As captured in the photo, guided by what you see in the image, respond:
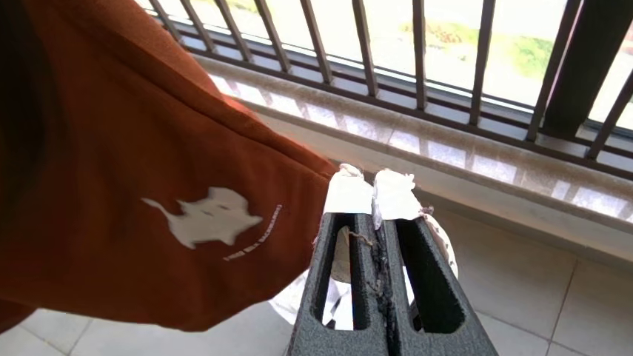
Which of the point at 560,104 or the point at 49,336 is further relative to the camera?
the point at 49,336

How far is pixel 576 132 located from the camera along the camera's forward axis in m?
1.03

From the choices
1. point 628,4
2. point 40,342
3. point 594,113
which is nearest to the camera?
point 628,4

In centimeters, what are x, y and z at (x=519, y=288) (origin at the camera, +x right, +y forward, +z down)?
(54.9, 125.8, 29.7)

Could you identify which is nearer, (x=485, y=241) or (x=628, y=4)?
(x=628, y=4)

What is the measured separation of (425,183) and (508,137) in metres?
0.28

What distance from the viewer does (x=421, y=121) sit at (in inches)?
47.26

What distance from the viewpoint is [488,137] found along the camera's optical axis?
43.95 inches

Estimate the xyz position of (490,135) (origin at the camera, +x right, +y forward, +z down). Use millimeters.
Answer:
(408, 1110, -98)

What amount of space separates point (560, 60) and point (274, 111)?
767 millimetres

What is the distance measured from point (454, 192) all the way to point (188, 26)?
91.6cm

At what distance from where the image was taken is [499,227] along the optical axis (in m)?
1.35

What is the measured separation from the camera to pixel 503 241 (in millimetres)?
1331

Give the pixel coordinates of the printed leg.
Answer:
(208,219)

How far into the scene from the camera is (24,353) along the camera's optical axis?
1.49 meters

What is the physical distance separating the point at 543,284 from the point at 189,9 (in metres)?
1.23

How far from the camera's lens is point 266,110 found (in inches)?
54.74

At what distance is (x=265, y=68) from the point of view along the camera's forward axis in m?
1.38
